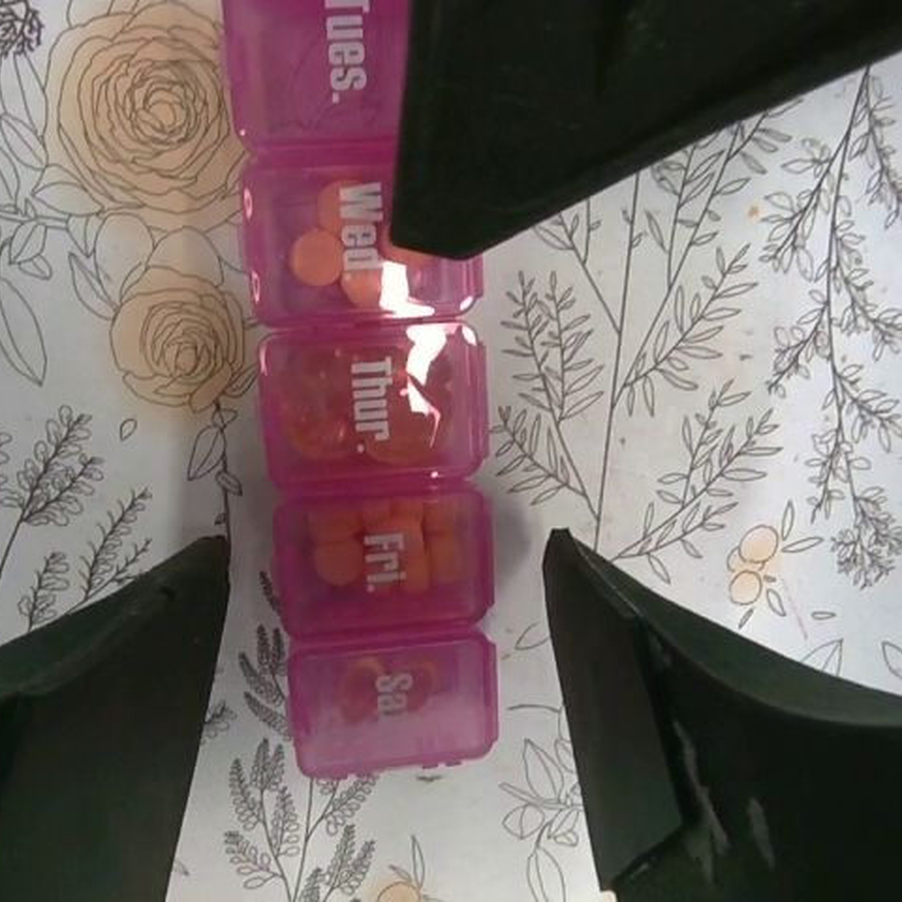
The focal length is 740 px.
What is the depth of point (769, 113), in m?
0.147
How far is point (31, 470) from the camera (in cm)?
14.6
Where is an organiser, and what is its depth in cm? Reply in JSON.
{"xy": [395, 699], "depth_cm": 13.8}
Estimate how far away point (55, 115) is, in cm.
13.4
